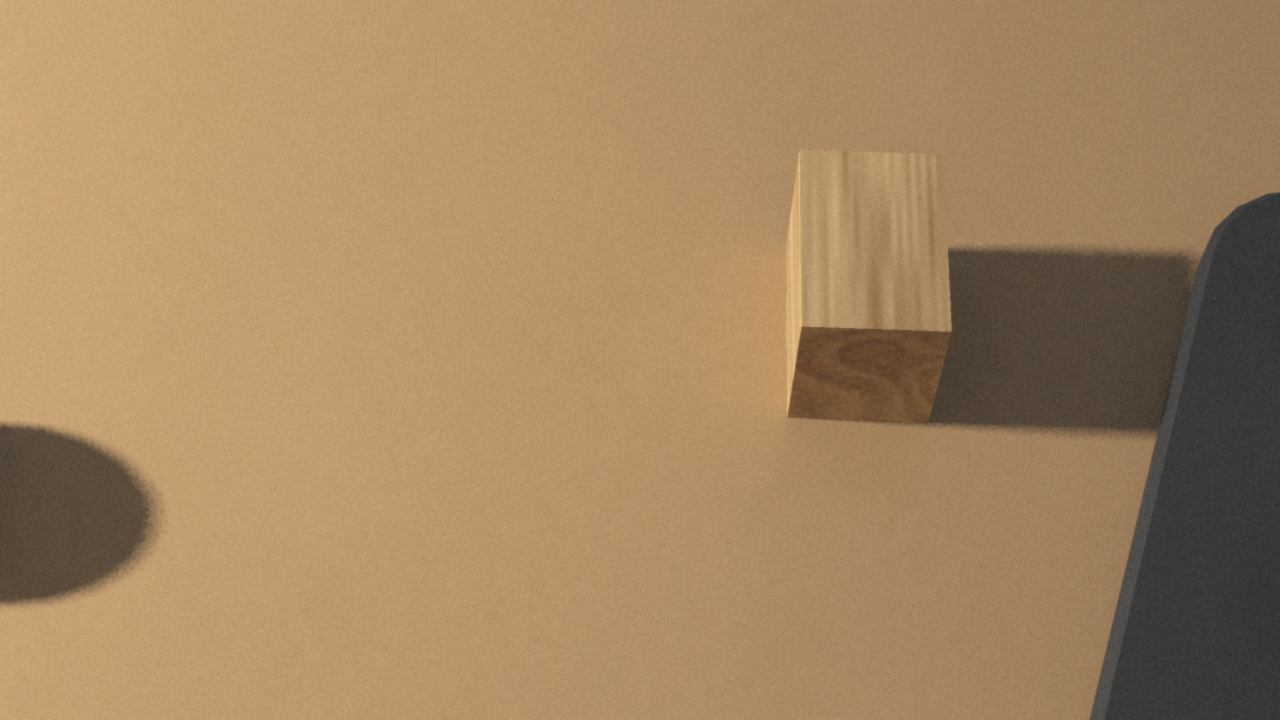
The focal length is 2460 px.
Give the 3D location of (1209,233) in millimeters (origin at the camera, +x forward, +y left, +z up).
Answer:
(546, -127, 28)

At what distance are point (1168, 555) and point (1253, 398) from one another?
0.140 feet

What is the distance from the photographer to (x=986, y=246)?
543 millimetres

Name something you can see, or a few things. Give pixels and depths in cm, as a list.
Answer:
- block (867, 286): 49.3 cm

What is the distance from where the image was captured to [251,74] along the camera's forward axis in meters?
0.562

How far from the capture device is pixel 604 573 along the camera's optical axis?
19.67 inches

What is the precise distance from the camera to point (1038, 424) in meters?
0.520

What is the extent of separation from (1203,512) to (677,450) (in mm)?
108

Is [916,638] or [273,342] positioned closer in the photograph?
[916,638]

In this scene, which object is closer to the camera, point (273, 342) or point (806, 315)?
point (806, 315)

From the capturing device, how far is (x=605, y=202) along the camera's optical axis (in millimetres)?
546

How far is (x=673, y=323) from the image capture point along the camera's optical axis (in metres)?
0.531

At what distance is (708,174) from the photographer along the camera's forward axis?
0.551 metres

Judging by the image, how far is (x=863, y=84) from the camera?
565mm

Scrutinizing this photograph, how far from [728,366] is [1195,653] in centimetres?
11.5

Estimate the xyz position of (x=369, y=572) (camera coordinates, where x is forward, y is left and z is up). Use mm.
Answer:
(498, 55, -43)

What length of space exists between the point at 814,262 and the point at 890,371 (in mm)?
28
